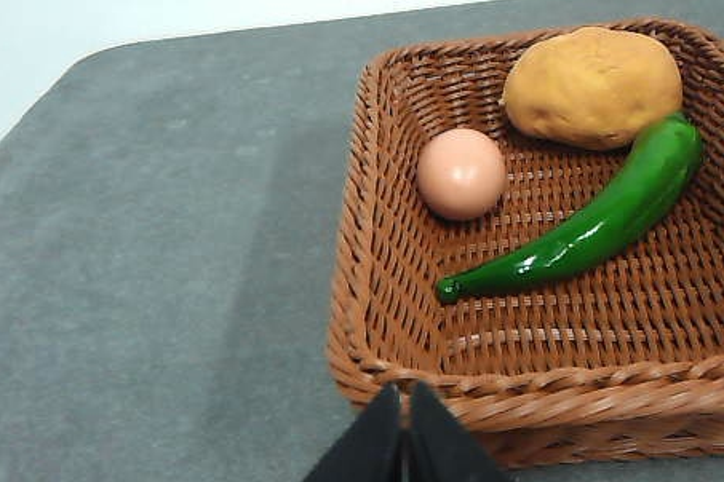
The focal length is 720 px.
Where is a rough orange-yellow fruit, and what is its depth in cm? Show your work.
Location: (587, 86)
Endpoints: (508, 76), (681, 100)
Size in pixels = √((681 - 508)² + (100 - 76)²) = 175 px
Real size ≈ 9.0 cm
Depth = focal length × real size / size in pixels = 720 × 9.0 / 175 = 37.0 cm
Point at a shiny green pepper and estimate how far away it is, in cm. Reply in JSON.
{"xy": [665, 157], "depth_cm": 33.8}
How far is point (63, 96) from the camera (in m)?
0.61
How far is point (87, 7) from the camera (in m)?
0.68
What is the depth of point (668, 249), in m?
0.33
